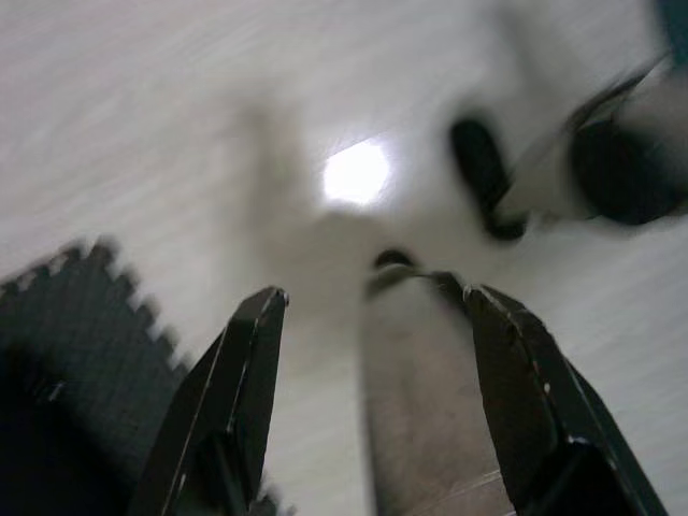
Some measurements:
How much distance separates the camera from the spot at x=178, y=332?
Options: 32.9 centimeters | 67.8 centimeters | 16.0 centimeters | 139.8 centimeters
67.8 centimeters
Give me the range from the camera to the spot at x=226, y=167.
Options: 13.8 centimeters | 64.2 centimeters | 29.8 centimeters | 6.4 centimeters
64.2 centimeters
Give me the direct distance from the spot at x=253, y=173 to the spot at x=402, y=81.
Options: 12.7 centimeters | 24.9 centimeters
24.9 centimeters
